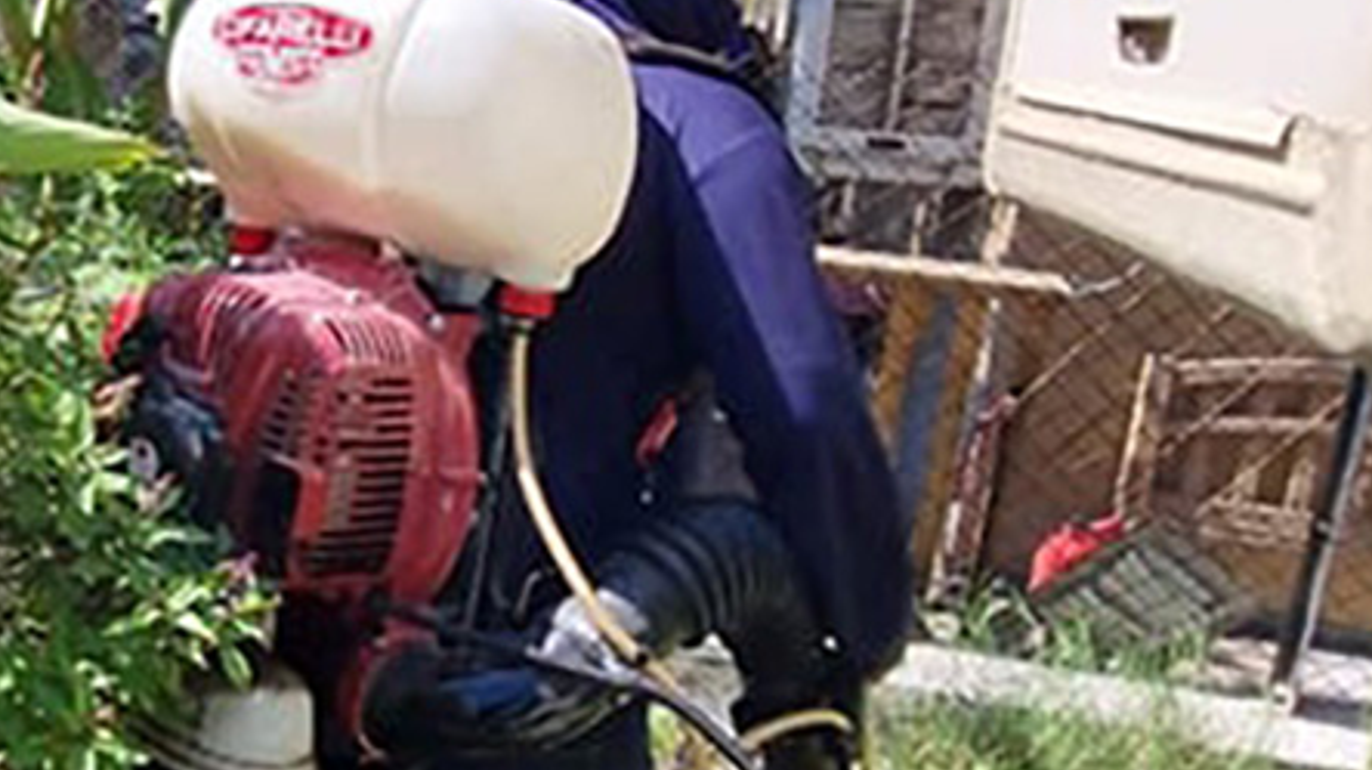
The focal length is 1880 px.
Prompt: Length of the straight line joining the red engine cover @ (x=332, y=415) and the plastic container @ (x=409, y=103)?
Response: 0.27 m

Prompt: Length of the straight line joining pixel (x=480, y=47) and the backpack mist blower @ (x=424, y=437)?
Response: 0.34 m

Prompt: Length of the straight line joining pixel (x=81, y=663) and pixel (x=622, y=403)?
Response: 0.79 m

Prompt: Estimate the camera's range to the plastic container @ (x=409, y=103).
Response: 1.57 m

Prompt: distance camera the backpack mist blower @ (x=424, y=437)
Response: 1.62 m

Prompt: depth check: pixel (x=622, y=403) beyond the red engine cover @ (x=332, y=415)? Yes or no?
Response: Yes

